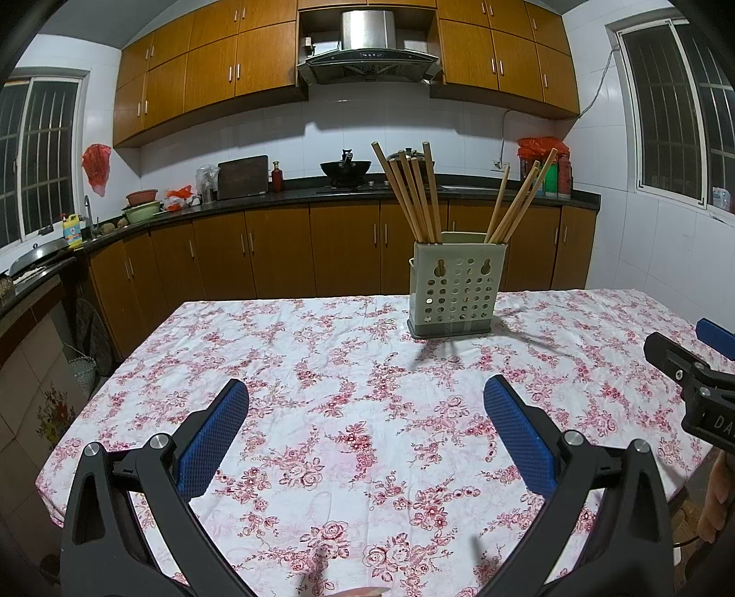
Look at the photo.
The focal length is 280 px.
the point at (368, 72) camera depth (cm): 143
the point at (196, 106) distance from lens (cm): 131
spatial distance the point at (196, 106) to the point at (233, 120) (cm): 40
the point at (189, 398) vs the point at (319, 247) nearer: point at (189, 398)
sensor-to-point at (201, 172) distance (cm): 173
